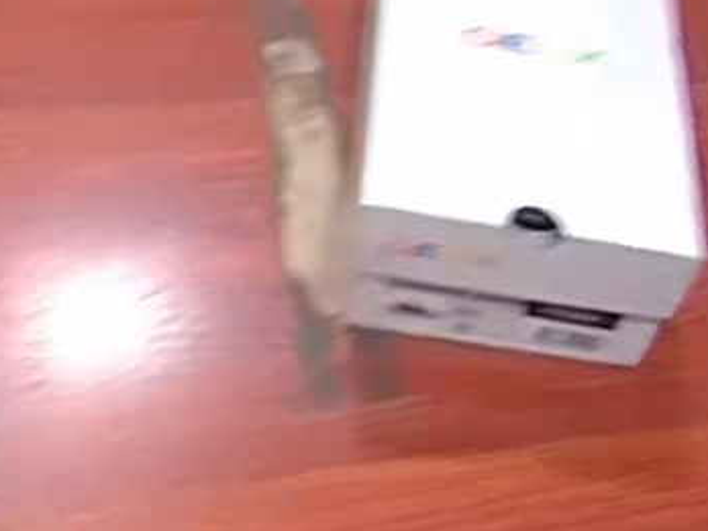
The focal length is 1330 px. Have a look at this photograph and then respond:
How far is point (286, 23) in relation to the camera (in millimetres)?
889

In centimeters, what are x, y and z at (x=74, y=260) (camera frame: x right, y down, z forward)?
(-16.8, -0.3, 79.9)

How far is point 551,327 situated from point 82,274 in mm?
270

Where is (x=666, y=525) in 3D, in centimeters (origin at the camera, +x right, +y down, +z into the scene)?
(15.4, 12.8, 66.3)

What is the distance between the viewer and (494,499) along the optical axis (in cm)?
66.0

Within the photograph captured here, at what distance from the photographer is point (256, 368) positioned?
2.283 ft

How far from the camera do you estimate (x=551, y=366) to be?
717 mm

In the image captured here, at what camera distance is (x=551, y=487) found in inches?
26.19

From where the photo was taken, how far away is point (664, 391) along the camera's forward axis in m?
0.734

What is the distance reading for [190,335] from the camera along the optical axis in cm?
70.4

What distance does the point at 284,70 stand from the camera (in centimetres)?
82.6

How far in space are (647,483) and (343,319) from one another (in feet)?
0.577

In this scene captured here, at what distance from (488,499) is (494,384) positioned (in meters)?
0.068

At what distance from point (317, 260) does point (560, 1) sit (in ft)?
0.702

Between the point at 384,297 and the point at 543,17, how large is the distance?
0.217m

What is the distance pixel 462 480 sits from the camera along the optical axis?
66.2 centimetres

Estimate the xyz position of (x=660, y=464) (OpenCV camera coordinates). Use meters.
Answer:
(0.155, 0.100, 0.677)
